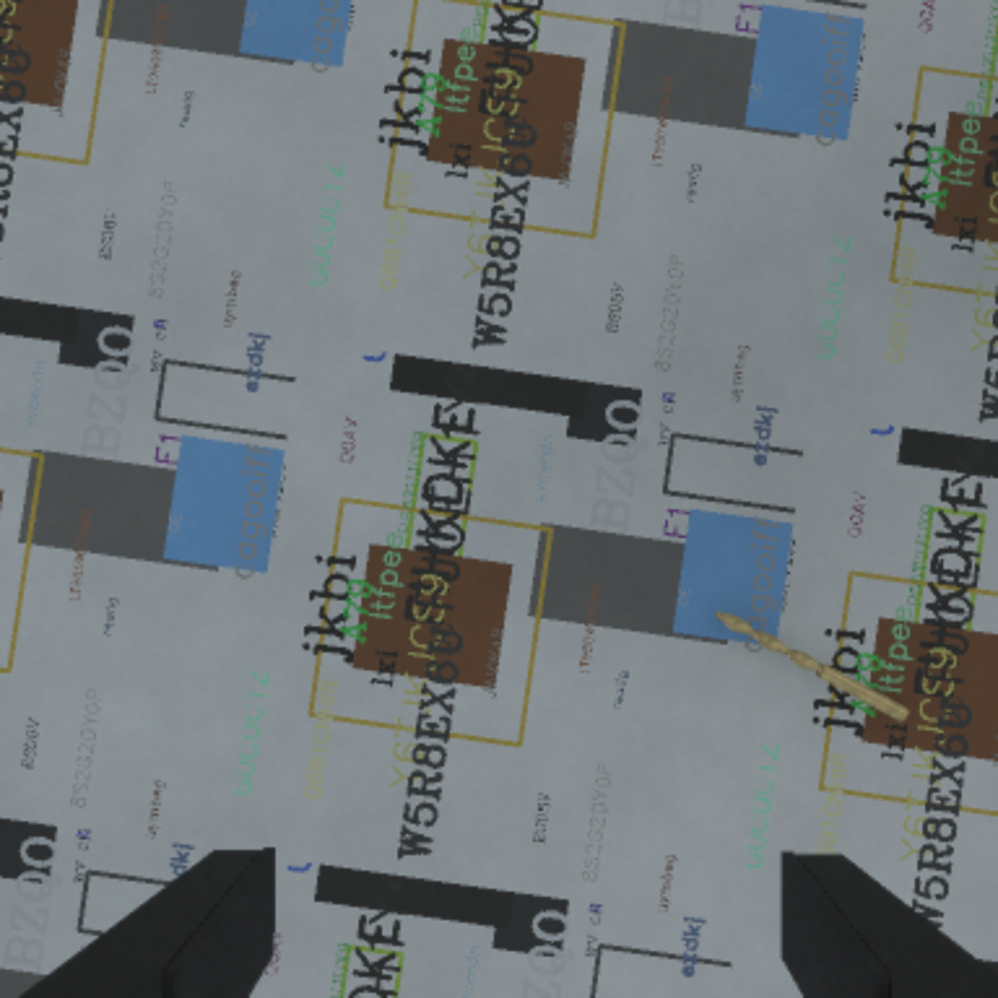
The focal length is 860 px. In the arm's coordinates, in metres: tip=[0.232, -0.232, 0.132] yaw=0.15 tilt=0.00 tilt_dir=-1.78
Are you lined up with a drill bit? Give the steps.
Drill bit: at (822, 669)
Spot straight below the gripper: (530, 696)
Error right in the picture ≈ 0.089 m
Error up in the picture ≈ 0.010 m
Picture right, in the arm's axes = (cos(yaw), sin(yaw)) = (cos(0.15), sin(0.15)) = (0.989, 0.149)
Picture up, in the arm's axes = (-sin(yaw), cos(yaw)) = (-0.149, 0.989)
Move = error right × picture right + error up × picture up = 0.089 × (0.989, 0.149) + 0.010 × (-0.149, 0.989) = (0.087, 0.023) m
Target = tip + move = (0.232, -0.232) + (0.087, 0.023) = (0.319, -0.209) m
Length of the move = √(0.087² + 0.023²) = 0.090 m
Lined up (within 0.02 m)? 0.090 ≥ 0.02, so no
